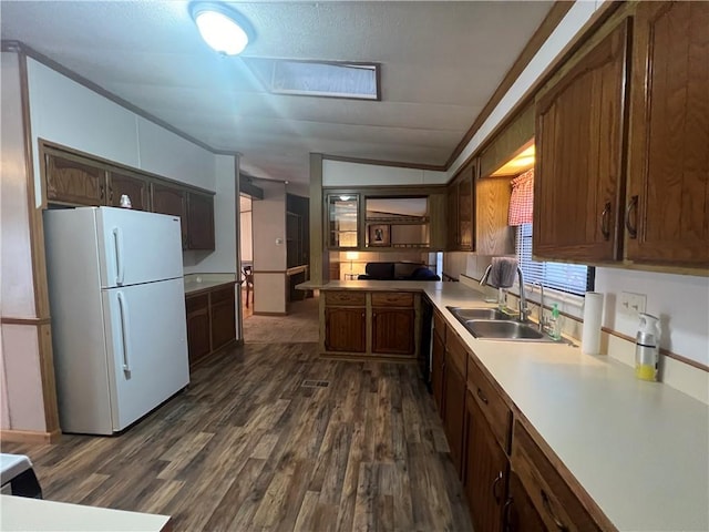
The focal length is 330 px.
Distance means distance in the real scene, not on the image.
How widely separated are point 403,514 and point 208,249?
12.1ft

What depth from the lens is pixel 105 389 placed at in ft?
7.47

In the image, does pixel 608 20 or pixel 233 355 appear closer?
pixel 608 20

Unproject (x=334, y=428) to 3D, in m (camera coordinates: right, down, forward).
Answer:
(-0.15, 1.19, 2.42)

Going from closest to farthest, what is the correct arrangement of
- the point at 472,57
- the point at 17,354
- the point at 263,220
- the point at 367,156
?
the point at 472,57 → the point at 17,354 → the point at 367,156 → the point at 263,220

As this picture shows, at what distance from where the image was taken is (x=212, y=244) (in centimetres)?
423

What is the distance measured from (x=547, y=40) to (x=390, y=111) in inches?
49.7

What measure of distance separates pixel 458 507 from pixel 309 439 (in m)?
1.03

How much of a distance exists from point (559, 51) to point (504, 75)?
610 mm

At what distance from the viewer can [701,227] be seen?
0.74 meters

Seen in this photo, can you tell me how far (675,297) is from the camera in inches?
44.7

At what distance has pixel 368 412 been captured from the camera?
264 cm

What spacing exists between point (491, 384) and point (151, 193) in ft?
10.9

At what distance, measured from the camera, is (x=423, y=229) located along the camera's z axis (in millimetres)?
4113

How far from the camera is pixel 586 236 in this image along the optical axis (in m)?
1.14

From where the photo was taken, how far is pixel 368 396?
294 centimetres

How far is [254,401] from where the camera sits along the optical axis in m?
2.85

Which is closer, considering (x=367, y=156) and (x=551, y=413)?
(x=551, y=413)

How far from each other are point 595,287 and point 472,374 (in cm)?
74

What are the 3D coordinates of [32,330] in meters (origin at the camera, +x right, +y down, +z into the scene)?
(-2.13, 0.43, 2.18)

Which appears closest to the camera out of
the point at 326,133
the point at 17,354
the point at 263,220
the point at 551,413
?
the point at 551,413

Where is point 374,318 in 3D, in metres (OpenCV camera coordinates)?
(0.23, 0.59, 3.70)

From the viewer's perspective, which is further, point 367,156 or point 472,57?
point 367,156
